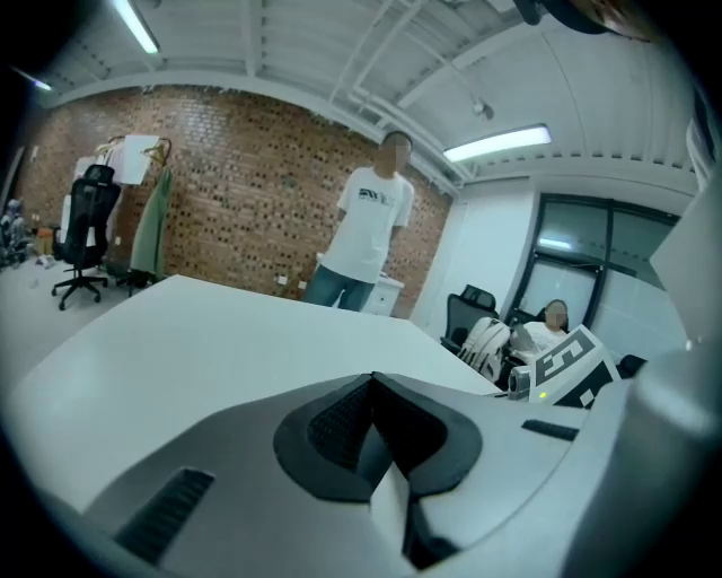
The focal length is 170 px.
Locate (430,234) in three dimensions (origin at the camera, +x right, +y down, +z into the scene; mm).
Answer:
(998, -888, 2572)

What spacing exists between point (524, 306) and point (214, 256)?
3.65 m

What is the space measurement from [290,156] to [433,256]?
247.8 centimetres

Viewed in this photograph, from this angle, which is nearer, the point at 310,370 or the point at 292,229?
the point at 310,370

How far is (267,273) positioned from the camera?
5.901ft

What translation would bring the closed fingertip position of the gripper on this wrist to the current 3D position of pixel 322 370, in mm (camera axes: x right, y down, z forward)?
(-83, 79, 149)

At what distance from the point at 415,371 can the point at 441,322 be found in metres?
2.25

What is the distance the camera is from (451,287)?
2.33 m

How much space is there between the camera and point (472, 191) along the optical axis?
2.23m

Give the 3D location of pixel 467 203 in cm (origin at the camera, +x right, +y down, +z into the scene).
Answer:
(155.8, -134.7, 229.1)

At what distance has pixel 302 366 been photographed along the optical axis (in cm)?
25.3

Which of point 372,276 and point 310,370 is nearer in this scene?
point 310,370

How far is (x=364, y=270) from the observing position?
3.418 ft

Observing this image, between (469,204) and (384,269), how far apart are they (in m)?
1.69

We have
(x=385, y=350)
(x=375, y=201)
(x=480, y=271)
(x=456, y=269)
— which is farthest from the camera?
(x=456, y=269)

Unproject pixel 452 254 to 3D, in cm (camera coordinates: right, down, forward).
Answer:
(128.9, -53.5, 241.1)

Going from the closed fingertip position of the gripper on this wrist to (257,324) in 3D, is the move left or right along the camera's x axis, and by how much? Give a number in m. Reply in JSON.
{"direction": "left", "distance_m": 0.229}

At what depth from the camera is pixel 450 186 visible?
229.7 centimetres

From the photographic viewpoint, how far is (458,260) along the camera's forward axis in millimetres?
2307

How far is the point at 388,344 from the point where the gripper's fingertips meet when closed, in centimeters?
33.2

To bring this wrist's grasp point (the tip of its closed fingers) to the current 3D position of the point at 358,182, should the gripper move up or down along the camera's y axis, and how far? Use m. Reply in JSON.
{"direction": "up", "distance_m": 0.711}

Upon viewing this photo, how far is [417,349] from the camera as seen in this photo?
17.81 inches

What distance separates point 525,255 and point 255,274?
316.9cm

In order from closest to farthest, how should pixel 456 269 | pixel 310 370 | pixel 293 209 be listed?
1. pixel 310 370
2. pixel 293 209
3. pixel 456 269

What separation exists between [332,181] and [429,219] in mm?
1551

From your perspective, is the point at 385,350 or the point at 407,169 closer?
the point at 385,350

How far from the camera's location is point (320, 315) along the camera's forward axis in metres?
0.45
